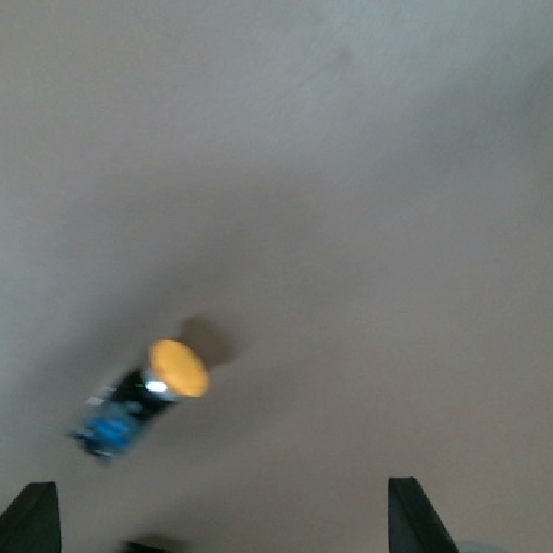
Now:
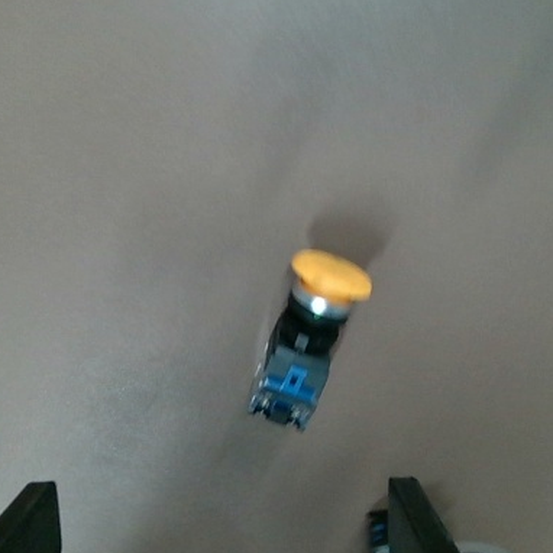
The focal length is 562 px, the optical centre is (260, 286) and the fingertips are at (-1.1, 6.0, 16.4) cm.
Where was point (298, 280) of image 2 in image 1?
[149, 363]
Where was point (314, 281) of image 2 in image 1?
[162, 369]
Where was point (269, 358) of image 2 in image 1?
[103, 404]
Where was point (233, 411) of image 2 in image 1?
[57, 421]
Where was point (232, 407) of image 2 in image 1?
[61, 420]
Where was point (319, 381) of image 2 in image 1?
[134, 439]
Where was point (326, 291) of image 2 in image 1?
[167, 381]
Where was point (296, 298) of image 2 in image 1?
[141, 375]
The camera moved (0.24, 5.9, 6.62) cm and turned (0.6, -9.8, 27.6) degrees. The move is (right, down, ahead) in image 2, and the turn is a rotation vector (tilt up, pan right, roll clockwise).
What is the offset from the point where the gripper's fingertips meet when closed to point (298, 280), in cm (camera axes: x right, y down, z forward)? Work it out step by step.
Match in image 1: (149, 363)
Lens distortion: small
Corrected for the turn = (149, 363) rotated by (-0.6, 9.8, -27.6) degrees = (292, 387)
Parallax in y = 387 − 280 = 107 px
Pixels from centre = 387 − 286 = 101 px
Depth = (focal length × move down − pixels from centre × move ahead) / parallax = (562 × 5.9 − 101 × 6.62) / 107 = (3315.8 − 668.62) / 107 = 2647.18 / 107 = 24.7 cm
Right of the camera = (x − centre x) × depth / focal length = (298 − 260) × 24.7 / 562 = 1.7 cm
Down from the camera = (y − centre y) × depth / focal length = (280 − 286) × 24.7 / 562 = -0.3 cm
Offset = (right, down, depth) − fingertips = (1.7, -0.3, 24.7) − (-1.1, 6.0, 16.4) = (2.8, -6.3, 8.3) cm
Between the fingers? no
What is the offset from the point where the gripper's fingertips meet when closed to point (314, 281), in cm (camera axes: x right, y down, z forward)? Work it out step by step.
Match in image 1: (162, 369)
Lens distortion: small
Corrected for the turn = (162, 369) rotated by (-0.6, 9.8, -27.6) degrees = (306, 387)
Parallax in y = 387 − 281 = 106 px
Pixels from centre = 387 − 286 = 101 px
Depth = (focal length × move down − pixels from centre × move ahead) / parallax = (562 × 5.9 − 101 × 6.62) / 106 = (3315.8 − 668.62) / 106 = 2647.18 / 106 = 25.0 cm
Right of the camera = (x − centre x) × depth / focal length = (314 − 260) × 25.0 / 562 = 2.4 cm
Down from the camera = (y − centre y) × depth / focal length = (281 − 286) × 25.0 / 562 = -0.2 cm
Offset = (right, down, depth) − fingertips = (2.4, -0.2, 25.0) − (-1.1, 6.0, 16.4) = (3.5, -6.2, 8.6) cm
Between the fingers? no
